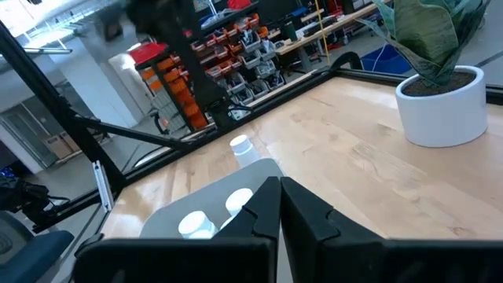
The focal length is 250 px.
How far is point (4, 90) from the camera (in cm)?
438.2
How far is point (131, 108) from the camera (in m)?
5.15
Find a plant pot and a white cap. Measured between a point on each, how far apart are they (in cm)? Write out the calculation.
Plant pot: at (444, 118), depth ~ 30.7 cm
White cap: at (240, 144), depth ~ 46.3 cm
Difference across the image ~ 26.0 cm
Depth difference = 46.3 - 30.7 = 15.6 cm
Distance = sqrt(difference across the image**2 + depth difference**2) = sqrt(26.0**2 + 15.6**2) = 30.3 cm
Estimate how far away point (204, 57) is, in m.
2.45
